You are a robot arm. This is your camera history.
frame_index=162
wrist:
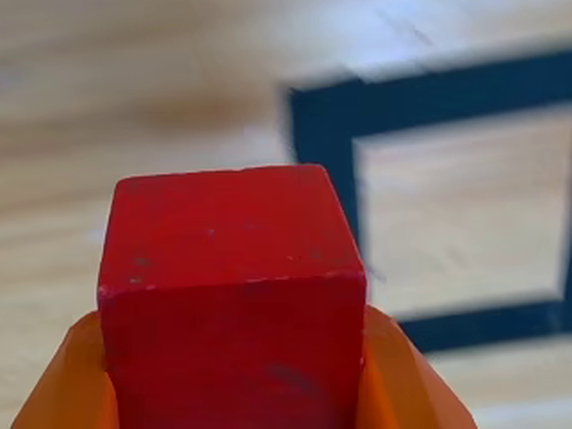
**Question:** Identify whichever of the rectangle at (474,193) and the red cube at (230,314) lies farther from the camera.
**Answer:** the rectangle

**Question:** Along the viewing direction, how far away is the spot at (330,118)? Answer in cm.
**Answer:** 20.6 cm

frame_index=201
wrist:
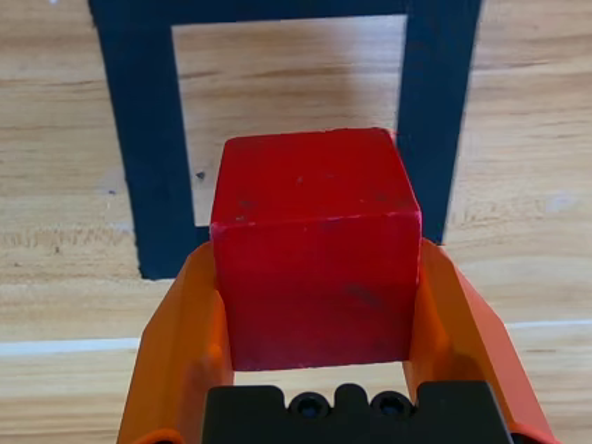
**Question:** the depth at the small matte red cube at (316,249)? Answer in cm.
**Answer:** 11.2 cm

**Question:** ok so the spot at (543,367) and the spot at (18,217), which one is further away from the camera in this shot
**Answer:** the spot at (543,367)

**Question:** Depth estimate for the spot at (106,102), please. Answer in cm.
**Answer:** 15.4 cm

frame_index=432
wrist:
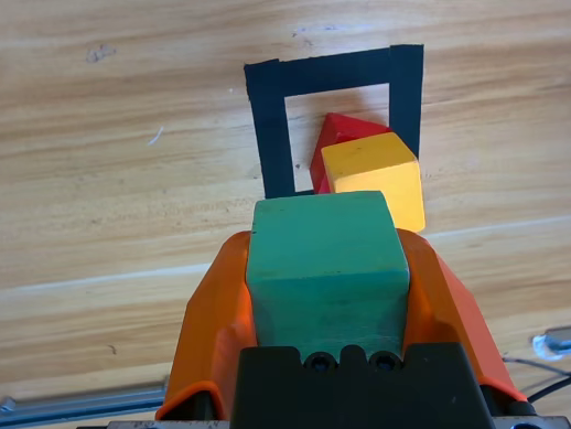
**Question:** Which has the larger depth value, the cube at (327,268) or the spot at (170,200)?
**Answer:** the spot at (170,200)

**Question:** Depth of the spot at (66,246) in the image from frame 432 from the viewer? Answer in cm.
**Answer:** 29.5 cm

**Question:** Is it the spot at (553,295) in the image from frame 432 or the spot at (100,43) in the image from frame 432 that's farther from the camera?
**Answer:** the spot at (553,295) in the image from frame 432

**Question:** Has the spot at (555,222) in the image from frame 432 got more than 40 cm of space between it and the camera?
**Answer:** nope

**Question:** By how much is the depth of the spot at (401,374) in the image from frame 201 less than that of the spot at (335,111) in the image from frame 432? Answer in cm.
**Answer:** 5.0 cm

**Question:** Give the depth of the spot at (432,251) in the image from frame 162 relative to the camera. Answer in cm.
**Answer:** 22.9 cm

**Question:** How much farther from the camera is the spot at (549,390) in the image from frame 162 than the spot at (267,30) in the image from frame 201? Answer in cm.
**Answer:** 11.3 cm

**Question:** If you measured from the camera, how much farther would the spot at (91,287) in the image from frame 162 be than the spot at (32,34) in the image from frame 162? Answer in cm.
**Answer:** 3.6 cm

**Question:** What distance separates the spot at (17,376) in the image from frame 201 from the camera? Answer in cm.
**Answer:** 20.6 cm

